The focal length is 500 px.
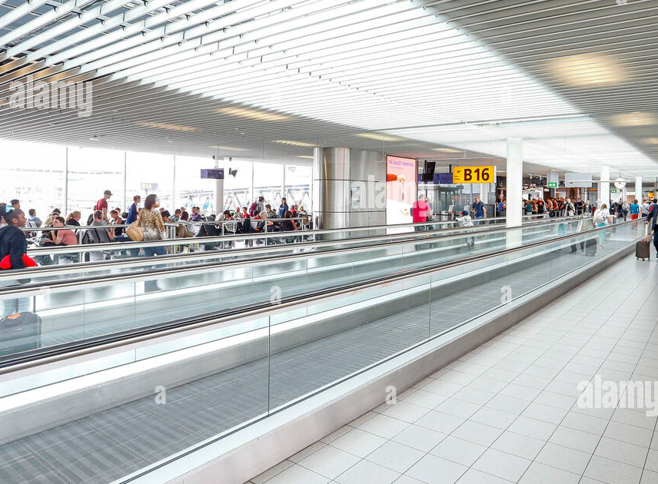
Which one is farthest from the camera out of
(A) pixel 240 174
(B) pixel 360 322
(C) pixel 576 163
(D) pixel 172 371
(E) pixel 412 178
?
(A) pixel 240 174

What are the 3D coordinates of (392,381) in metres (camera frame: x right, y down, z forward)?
(0.56, 1.21, 4.35)

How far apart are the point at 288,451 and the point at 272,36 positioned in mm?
5791

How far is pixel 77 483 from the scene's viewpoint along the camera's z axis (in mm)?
2975

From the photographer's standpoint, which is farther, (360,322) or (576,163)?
(576,163)

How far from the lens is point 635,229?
18.1 meters

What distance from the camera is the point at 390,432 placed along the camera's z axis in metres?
3.68

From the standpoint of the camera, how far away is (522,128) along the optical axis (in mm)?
13755

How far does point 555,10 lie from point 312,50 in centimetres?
362

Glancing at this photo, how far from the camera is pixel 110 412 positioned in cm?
372

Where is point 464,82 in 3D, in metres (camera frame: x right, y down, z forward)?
(2.56, -3.00, 9.15)

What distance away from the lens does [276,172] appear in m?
38.2

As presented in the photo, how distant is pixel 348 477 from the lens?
10.2 ft

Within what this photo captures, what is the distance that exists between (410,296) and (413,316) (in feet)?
0.72

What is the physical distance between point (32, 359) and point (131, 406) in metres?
1.42

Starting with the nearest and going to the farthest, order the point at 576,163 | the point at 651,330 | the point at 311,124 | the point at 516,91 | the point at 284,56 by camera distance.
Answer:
the point at 651,330 < the point at 284,56 < the point at 516,91 < the point at 311,124 < the point at 576,163

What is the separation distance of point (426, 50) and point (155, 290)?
199 inches

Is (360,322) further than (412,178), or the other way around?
(412,178)

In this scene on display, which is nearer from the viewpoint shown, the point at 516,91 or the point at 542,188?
the point at 516,91

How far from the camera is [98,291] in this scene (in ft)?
18.1

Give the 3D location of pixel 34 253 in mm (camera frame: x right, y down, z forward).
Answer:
(-4077, 149, 7648)

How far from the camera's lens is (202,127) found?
15858 millimetres

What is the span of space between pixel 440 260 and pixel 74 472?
896 cm
